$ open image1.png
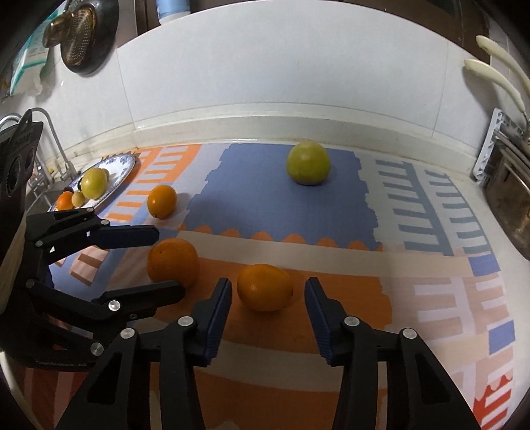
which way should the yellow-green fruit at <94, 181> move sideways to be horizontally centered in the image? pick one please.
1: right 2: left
1

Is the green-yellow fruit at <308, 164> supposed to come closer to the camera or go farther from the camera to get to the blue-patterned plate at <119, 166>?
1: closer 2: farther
2

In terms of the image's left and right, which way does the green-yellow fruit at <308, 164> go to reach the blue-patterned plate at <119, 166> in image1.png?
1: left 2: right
1

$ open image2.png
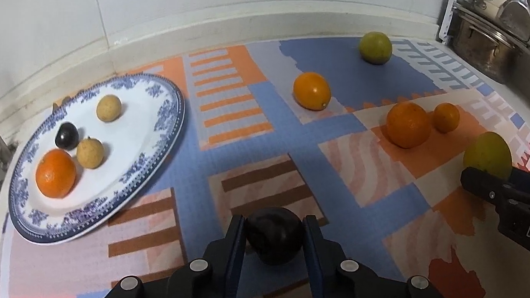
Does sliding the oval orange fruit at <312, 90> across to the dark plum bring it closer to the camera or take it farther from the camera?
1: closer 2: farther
1

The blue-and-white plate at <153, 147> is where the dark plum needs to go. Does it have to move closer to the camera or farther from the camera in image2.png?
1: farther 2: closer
1

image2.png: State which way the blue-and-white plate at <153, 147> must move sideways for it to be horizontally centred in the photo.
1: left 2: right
2

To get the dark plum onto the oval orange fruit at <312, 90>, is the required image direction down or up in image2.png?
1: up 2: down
1

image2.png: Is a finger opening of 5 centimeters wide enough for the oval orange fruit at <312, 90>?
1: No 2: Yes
2

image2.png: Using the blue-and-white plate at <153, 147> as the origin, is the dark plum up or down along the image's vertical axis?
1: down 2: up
1

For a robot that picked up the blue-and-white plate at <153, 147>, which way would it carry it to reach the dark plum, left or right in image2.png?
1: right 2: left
1

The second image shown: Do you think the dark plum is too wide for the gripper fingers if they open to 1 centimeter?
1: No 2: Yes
2

